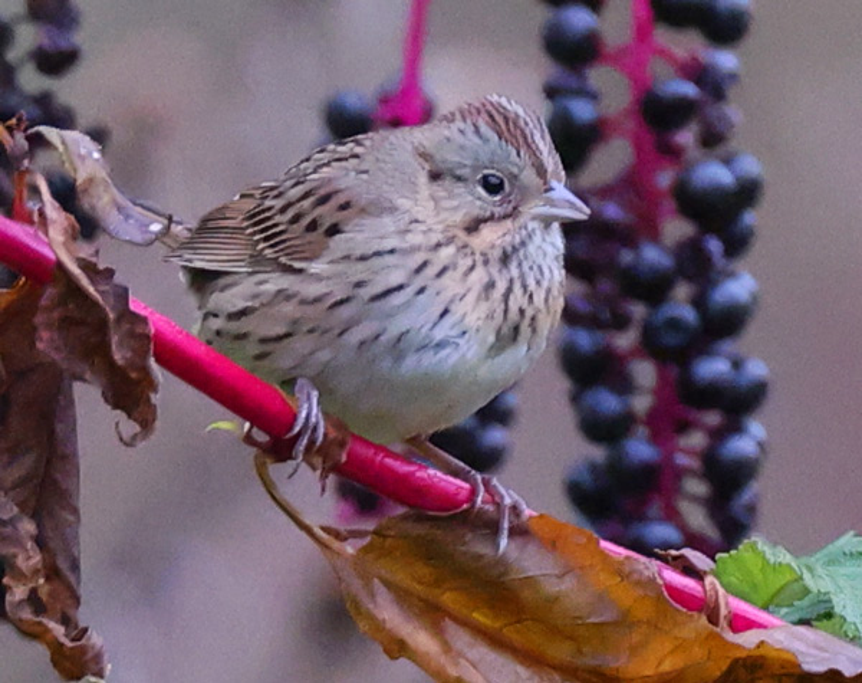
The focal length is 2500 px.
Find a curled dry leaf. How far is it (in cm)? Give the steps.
Location: (105, 191)
Endpoints: (42, 125), (168, 242)
Apparent span = √((168 - 42)² + (242 - 125)²) = 172 px
Actual span ≈ 2.8 cm
Depth = focal length · actual span / apparent span = 2500 · 2.8 / 172 = 40.7 cm
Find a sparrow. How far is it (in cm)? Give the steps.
Location: (392, 273)
Endpoints: (217, 348), (573, 196)
Apparent span = √((573 - 217)² + (348 - 196)²) = 387 px
Actual span ≈ 8.3 cm
Depth = focal length · actual span / apparent span = 2500 · 8.3 / 387 = 53.6 cm
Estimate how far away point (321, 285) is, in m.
0.530
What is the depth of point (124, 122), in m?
0.645
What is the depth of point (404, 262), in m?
0.524
